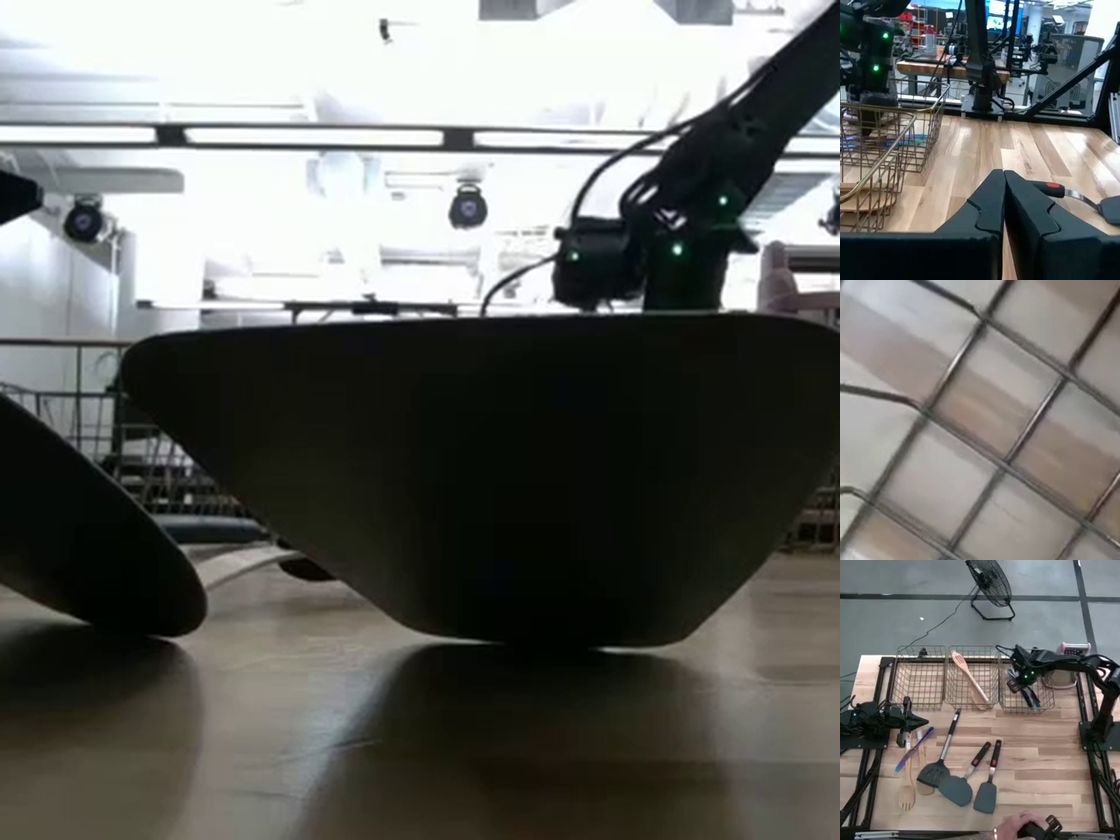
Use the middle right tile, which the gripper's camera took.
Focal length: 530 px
the camera and pixel <990, 407> more than 90 millimeters apart?
[a] Yes
[b] No
Answer:
a
Guess how far pixel <857, 321> is from the lens.
[a] 151 millimeters
[b] 45 millimeters
[c] 83 millimeters
Answer:
a
How far are pixel <990, 407> and pixel <854, 500> from each other?
[a] 77 millimeters
[b] 27 millimeters
[c] 16 millimeters
[d] 46 millimeters
Answer:
d
Looking at this photo, what's the depth of pixel <854, 500>?
[a] 84 millimeters
[b] 155 millimeters
Answer:
b
So how far away from us is pixel <896, 386> in this picture?
[a] 103 millimeters
[b] 149 millimeters
Answer:
b
Would pixel <1071, 469> be more than 200 millimeters from the camera in this shot?
[a] No
[b] Yes
Answer:
a
More than 200 millimeters between the camera and pixel <959, 557>?
[a] Yes
[b] No
Answer:
b
I'd like the distance from the camera to pixel <1096, 544>.
[a] 284 millimeters
[b] 133 millimeters
[c] 62 millimeters
Answer:
b
